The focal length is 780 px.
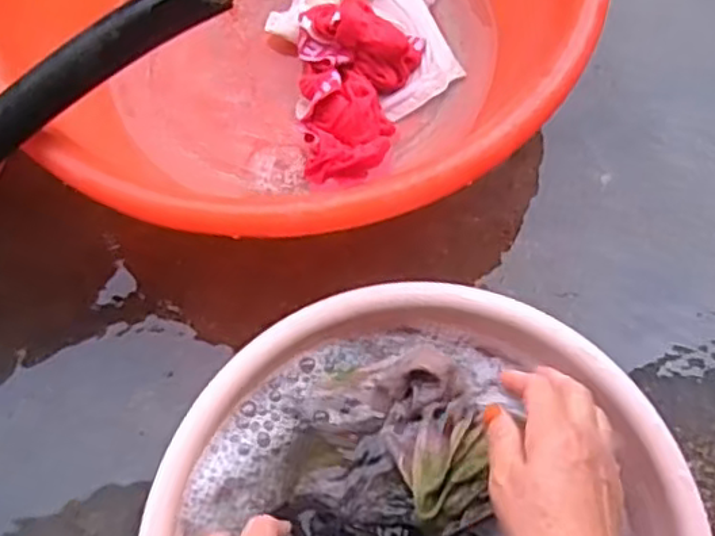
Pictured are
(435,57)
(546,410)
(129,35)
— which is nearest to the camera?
(546,410)

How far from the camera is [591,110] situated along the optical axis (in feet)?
2.436

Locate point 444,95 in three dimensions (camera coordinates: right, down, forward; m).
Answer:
(0.087, -0.173, 0.761)

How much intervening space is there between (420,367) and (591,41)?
0.279 metres

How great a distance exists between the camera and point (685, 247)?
708 millimetres

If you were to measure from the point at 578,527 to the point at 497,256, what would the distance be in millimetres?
333

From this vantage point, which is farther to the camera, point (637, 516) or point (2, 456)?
point (2, 456)

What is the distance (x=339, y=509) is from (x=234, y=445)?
81 mm

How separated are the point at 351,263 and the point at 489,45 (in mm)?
266

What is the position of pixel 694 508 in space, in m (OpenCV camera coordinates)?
(0.211, 0.148, 0.498)

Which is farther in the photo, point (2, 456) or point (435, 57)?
point (435, 57)

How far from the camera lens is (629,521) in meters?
0.531

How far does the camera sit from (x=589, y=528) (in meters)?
0.404

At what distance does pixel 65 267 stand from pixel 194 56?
0.247 meters

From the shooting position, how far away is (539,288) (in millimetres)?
693

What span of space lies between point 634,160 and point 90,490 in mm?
558

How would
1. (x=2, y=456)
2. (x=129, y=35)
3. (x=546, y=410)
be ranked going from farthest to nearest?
(x=2, y=456) → (x=129, y=35) → (x=546, y=410)

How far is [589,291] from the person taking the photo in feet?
2.281

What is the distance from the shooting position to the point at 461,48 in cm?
78.0

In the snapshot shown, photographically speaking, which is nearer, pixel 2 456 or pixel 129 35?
pixel 129 35

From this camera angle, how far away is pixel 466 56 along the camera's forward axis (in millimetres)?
778

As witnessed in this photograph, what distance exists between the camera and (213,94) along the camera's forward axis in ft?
2.520

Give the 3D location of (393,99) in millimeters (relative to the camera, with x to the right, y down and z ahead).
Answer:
(35, -164, 744)
